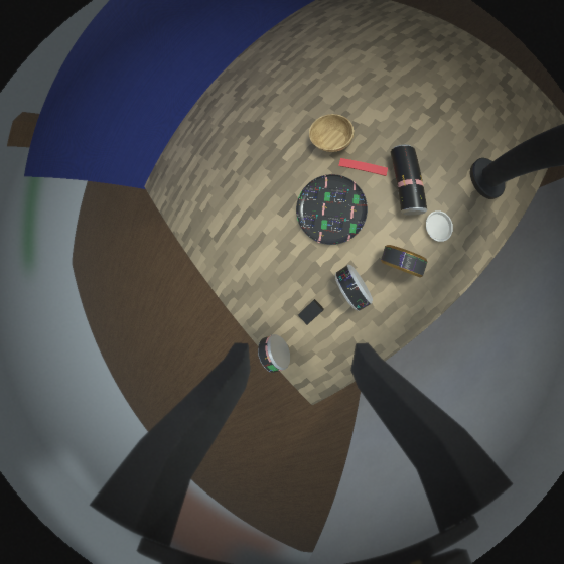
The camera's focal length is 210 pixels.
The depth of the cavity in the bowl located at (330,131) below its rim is 37 mm.
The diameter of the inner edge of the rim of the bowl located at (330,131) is 90 mm.
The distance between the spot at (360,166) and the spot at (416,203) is 146 mm.
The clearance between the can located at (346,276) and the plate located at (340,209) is 48 mm.
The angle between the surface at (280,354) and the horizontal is 90 deg.
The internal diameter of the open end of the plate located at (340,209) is 147 mm.
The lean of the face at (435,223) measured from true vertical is 90 deg.
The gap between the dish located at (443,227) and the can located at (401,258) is 49 mm.
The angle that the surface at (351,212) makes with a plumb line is 90 deg.
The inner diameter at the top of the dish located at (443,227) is 55 mm.
